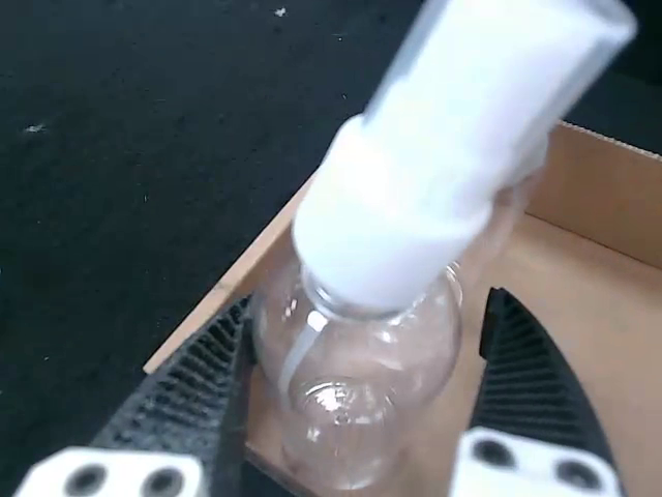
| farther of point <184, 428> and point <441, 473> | Point <441, 473>. |
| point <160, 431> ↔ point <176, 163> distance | 177 mm. |
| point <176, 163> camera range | 236 mm. |
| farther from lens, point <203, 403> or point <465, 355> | Point <465, 355>. |
